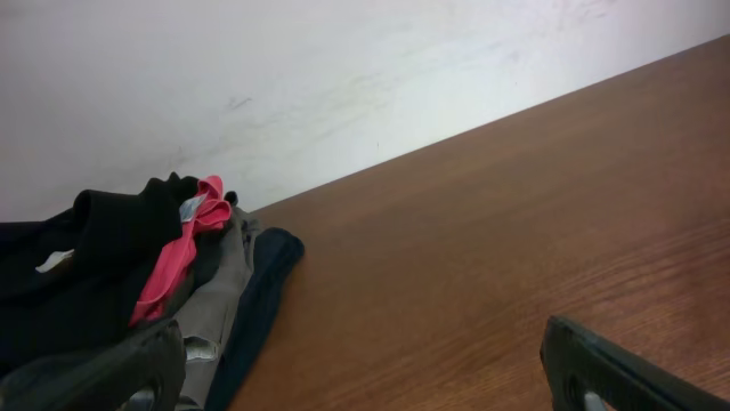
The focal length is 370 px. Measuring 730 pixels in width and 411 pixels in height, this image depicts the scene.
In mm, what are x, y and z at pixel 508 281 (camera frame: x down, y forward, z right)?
(68, 333, 128)

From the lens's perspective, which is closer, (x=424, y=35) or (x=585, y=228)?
(x=585, y=228)

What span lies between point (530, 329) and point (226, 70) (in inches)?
19.73

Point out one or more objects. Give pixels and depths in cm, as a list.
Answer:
- black shirt (97, 257): 28.0 cm

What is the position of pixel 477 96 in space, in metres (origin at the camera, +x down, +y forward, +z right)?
(-0.188, 0.634, 0.191)

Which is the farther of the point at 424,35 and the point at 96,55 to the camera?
the point at 424,35

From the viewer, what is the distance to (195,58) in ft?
1.687

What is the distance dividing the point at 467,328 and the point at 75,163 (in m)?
0.581

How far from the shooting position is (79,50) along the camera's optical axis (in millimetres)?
480

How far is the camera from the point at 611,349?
0.240 ft

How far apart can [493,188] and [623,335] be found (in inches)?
9.55

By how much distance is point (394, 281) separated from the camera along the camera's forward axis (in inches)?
14.88

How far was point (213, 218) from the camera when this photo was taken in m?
0.370

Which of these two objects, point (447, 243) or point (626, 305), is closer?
point (626, 305)

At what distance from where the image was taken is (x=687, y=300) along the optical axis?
26.7cm

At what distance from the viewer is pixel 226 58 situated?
52.3 cm

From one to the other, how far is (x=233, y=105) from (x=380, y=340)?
1.349 feet

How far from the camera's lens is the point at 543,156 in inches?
19.89
